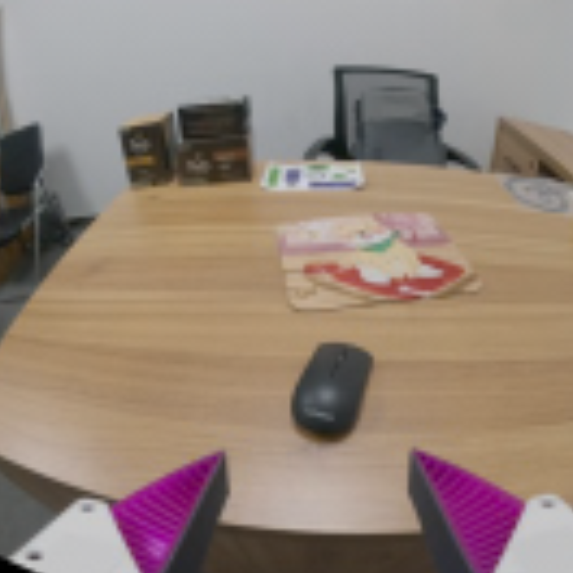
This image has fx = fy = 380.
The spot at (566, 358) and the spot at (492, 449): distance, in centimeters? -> Roughly 17.2 centimeters.
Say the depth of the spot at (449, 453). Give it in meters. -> Roughly 0.288 meters.
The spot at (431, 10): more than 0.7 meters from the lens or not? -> Yes.
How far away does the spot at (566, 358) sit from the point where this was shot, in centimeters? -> Roughly 35.3 centimeters.
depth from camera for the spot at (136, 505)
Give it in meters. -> Roughly 0.105 meters.
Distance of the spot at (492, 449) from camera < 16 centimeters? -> No.
